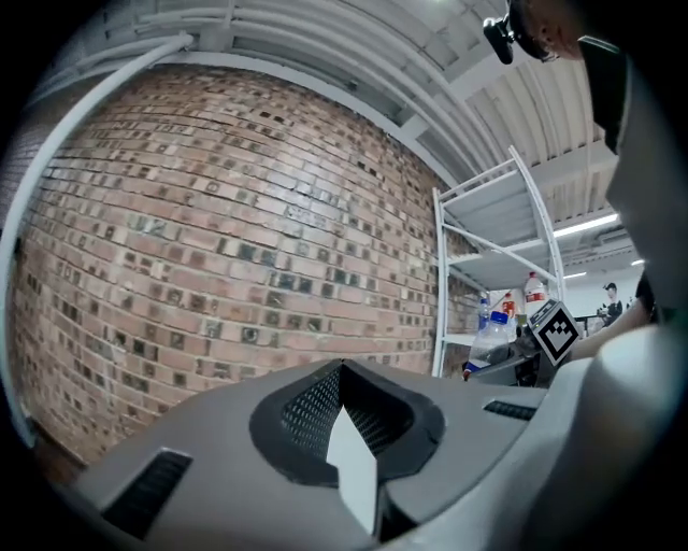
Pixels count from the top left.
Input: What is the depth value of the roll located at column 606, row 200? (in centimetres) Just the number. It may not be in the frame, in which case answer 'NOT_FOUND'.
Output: NOT_FOUND
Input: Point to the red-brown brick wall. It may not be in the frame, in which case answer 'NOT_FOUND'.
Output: column 214, row 269
